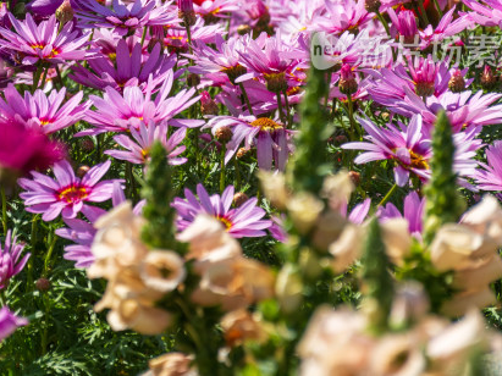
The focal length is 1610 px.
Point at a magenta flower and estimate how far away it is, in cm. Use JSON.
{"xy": [138, 106], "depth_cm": 96.7}
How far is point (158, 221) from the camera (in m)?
0.817
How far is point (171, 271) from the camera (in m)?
0.817
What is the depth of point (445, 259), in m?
0.812
